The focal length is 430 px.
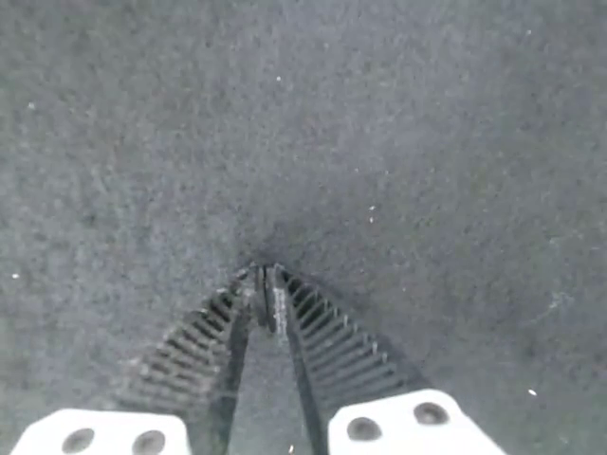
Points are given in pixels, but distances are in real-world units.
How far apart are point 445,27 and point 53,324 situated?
0.426 ft

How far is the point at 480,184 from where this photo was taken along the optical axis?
118 millimetres

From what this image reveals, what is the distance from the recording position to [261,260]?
0.391 ft

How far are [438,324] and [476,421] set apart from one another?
3.7 cm

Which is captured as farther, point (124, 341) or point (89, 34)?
point (124, 341)

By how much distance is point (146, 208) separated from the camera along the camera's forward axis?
114 millimetres

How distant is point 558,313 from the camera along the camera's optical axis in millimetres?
129

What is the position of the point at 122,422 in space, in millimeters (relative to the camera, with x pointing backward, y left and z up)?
(-73, 30, -34)

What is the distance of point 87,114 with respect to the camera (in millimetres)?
107

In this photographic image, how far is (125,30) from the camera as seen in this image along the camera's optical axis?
0.336ft

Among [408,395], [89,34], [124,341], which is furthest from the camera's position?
[124,341]

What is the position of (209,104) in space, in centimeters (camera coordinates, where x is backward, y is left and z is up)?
(-10.8, 2.2, 2.9)

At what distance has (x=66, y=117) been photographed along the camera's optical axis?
107 mm

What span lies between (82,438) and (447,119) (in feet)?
0.35

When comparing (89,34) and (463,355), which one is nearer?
(89,34)

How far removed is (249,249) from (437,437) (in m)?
0.07

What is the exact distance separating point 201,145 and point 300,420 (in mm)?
88

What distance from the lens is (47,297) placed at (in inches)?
4.65

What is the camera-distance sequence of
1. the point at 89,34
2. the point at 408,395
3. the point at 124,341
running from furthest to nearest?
the point at 124,341 > the point at 89,34 > the point at 408,395

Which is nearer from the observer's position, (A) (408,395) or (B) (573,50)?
(A) (408,395)

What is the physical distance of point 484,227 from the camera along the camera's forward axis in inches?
4.77

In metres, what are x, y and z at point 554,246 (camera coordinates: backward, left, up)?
(-0.124, -0.073, -0.007)

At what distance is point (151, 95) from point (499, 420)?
0.14 metres
